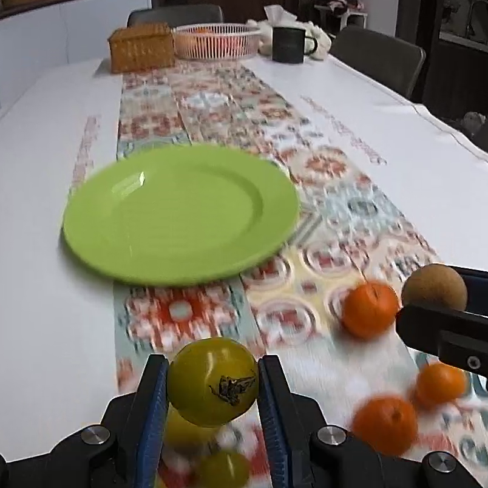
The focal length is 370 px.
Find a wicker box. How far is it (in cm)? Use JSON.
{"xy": [144, 46], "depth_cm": 76.2}
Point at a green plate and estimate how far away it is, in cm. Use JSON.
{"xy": [171, 216], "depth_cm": 34.3}
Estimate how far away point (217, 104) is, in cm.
58.7
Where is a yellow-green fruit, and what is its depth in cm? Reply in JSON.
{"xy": [211, 380], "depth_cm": 10.5}
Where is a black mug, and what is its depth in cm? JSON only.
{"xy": [289, 40], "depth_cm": 78.8}
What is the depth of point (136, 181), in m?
0.384
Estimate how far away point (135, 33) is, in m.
0.782
